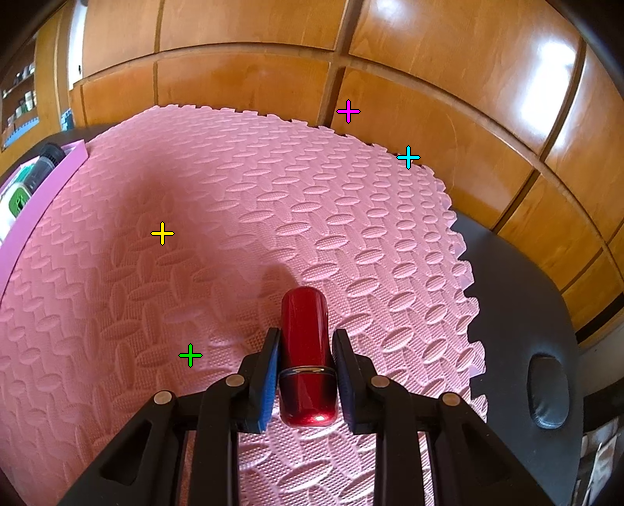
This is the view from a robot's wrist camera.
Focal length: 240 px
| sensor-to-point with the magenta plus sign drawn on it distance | 31.4 centimeters |
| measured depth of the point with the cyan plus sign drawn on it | 34.0 centimeters |
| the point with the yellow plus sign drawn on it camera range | 15.5 centimeters |
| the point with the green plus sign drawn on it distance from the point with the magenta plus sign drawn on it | 38.3 centimeters |
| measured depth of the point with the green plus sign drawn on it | 11.2 centimeters |
